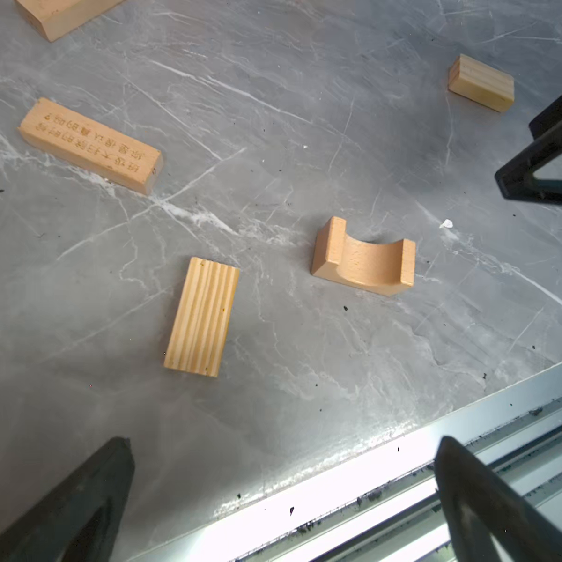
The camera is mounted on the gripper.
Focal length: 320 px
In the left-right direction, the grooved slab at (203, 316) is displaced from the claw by 4.4 centimetres to the left.
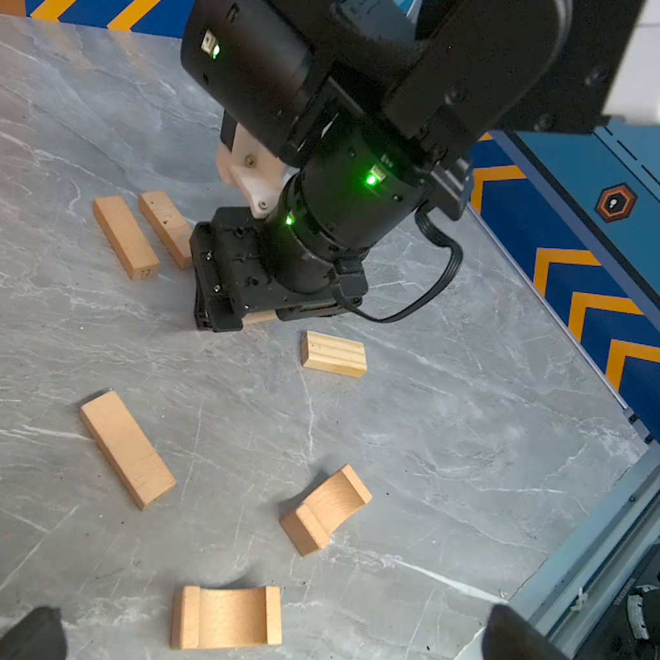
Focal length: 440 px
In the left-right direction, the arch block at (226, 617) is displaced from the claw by 2.7 centimetres to the left.
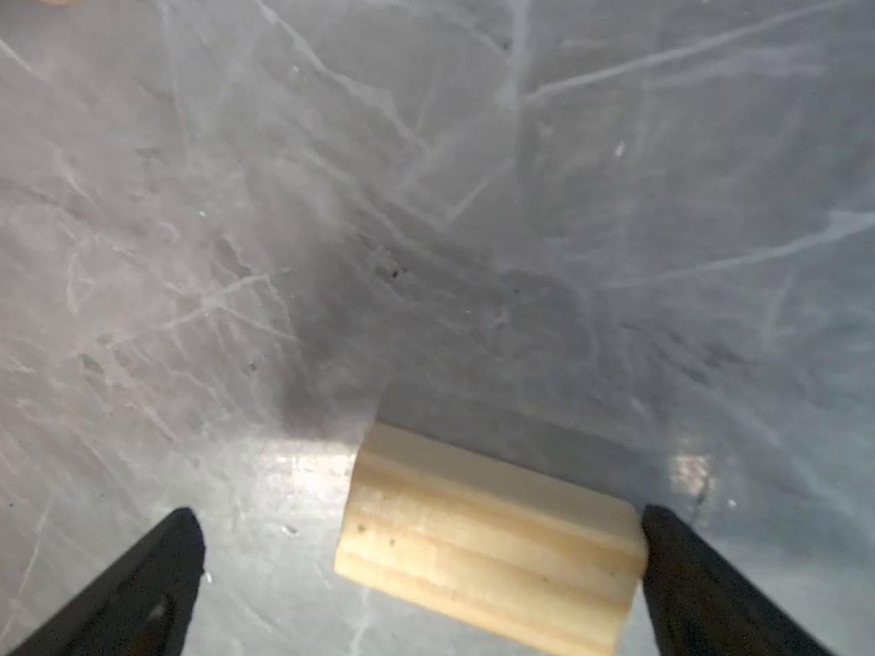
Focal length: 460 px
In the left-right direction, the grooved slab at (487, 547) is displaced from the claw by 1.5 centimetres to the right.
